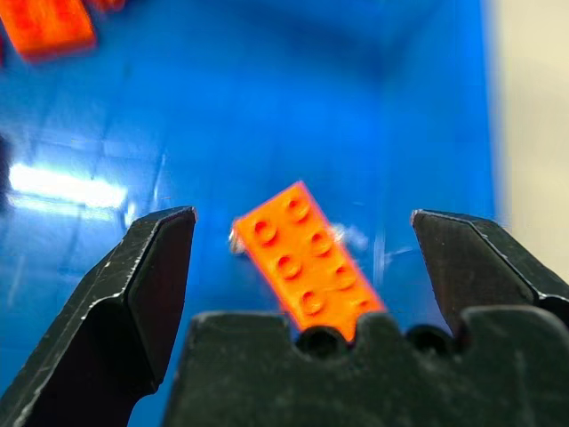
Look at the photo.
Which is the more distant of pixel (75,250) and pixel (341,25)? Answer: pixel (341,25)
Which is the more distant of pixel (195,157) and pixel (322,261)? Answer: pixel (195,157)
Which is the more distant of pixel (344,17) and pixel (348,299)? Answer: pixel (344,17)
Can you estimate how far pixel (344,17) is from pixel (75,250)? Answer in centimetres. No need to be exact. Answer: 19
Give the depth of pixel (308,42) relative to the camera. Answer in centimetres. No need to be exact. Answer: 19
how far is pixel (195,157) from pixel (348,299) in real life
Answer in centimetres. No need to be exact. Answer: 9
